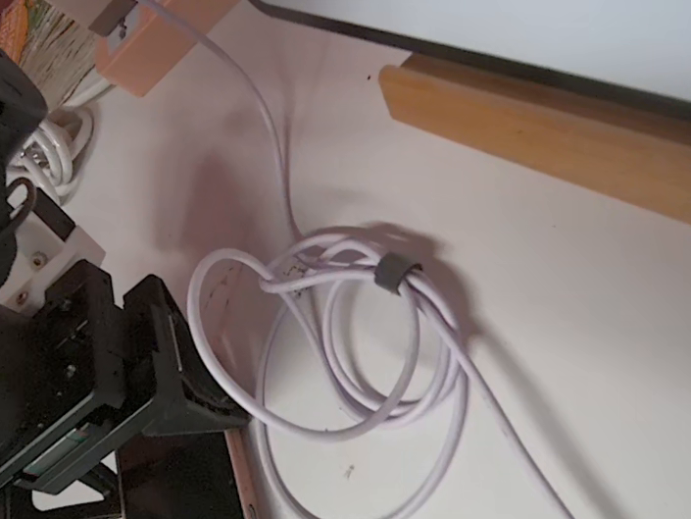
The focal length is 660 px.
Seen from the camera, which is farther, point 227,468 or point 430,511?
point 227,468

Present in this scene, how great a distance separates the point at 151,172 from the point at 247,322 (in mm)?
148

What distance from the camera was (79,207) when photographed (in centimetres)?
48.2

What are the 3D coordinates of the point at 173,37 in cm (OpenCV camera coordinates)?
(-11.0, -12.9, 43.3)

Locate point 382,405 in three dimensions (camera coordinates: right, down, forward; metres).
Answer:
(0.015, 0.056, 0.264)

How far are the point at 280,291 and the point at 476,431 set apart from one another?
4.60 inches

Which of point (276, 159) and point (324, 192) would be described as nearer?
point (324, 192)

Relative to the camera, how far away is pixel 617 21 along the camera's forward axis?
175 millimetres

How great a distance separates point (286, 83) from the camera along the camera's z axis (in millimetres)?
370

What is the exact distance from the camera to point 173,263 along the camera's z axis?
0.390 meters

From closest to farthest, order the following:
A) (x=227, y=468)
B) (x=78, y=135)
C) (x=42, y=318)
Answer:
1. (x=42, y=318)
2. (x=227, y=468)
3. (x=78, y=135)

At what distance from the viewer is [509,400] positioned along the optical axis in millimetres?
240

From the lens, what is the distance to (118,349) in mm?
252

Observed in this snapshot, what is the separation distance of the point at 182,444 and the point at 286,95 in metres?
0.181

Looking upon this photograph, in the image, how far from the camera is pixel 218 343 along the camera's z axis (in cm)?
34.8

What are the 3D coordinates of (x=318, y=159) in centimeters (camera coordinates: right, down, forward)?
(-1.5, -4.5, 33.8)

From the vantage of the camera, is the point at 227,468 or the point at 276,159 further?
the point at 276,159

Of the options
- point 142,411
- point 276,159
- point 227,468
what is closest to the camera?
point 142,411

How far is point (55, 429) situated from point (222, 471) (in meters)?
0.092

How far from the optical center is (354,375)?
28.6 centimetres

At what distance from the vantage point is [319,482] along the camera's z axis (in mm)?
282

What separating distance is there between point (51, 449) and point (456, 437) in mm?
153

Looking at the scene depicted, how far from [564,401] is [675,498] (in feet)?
0.146
